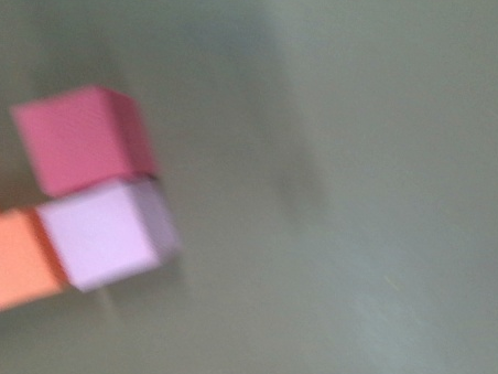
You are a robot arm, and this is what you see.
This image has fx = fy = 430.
Operator: Suppose the gripper picks items starting from the bottom of the frame and working up. Which of the orange block at (4, 257) or the deep pink block at (85, 138) does it pick first?
Options: the orange block | the deep pink block
Robot: the orange block
Operator: If the photo is trimmed a little at a time from the bottom, which of the orange block at (4, 257) or the deep pink block at (85, 138) gets cut off first?
Options: the deep pink block | the orange block
Robot: the orange block
Operator: Would pushing the orange block at (4, 257) away from the deep pink block at (85, 138) send it rightward in this image?
Options: no | yes
Robot: no
Operator: Would it be a mistake to describe the orange block at (4, 257) as being to the right of the deep pink block at (85, 138) in this photo?
Options: yes | no
Robot: yes
